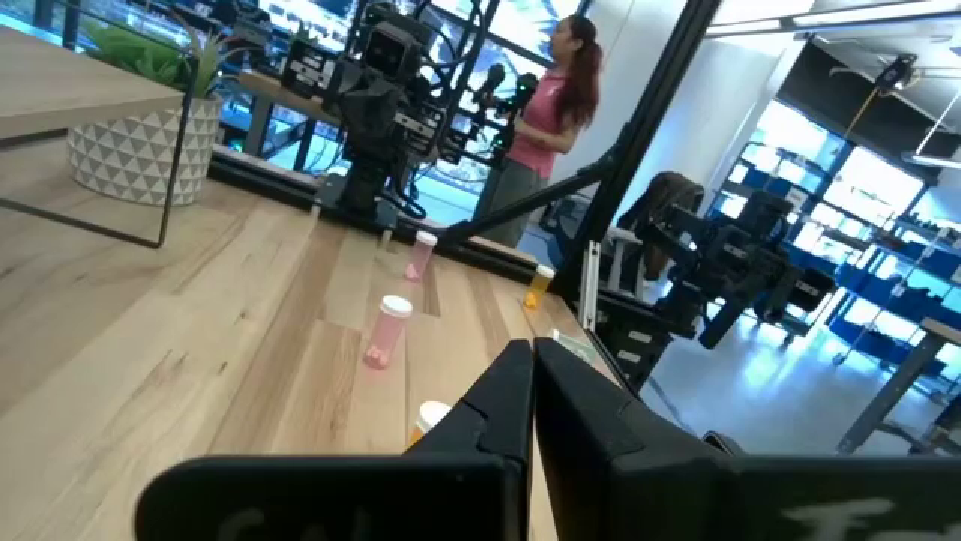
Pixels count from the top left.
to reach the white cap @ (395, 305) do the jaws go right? No
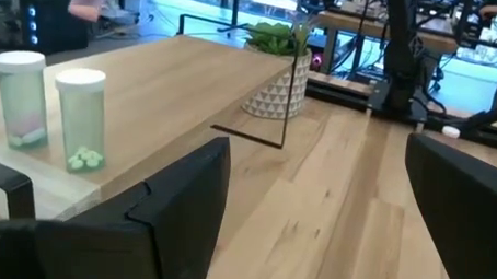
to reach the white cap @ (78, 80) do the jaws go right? No
